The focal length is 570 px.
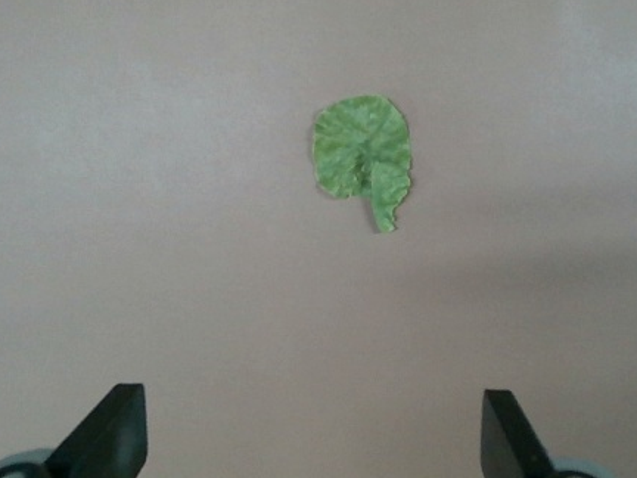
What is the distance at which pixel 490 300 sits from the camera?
0.627 meters

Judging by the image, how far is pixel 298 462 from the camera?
66.2cm

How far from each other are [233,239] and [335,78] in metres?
0.206

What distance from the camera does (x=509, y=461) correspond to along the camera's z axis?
0.407ft

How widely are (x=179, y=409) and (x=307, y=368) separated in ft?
0.496

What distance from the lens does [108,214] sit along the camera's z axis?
2.081 feet

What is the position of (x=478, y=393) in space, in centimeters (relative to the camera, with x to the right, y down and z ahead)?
(18.0, 17.2, 64.2)

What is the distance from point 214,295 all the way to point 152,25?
29.8cm

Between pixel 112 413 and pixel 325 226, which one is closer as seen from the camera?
pixel 112 413

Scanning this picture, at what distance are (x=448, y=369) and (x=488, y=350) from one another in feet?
0.161

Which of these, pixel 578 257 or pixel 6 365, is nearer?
pixel 578 257

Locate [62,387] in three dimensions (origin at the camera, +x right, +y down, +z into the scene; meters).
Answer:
(-0.284, 0.164, 0.662)

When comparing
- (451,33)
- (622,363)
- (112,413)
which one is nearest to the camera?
(112,413)

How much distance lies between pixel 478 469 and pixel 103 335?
44.6 centimetres

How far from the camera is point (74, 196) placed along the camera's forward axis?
2.078 ft

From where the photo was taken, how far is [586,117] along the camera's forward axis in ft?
1.954

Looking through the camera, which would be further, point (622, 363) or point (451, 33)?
point (622, 363)

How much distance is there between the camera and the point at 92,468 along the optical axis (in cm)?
12.7

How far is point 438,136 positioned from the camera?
60.6cm

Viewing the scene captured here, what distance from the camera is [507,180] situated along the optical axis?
23.98 inches

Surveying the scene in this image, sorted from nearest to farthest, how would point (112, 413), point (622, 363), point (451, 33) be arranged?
1. point (112, 413)
2. point (451, 33)
3. point (622, 363)

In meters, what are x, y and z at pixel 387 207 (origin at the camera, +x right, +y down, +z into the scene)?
(0.074, -0.035, 0.610)

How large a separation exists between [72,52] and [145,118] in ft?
0.341
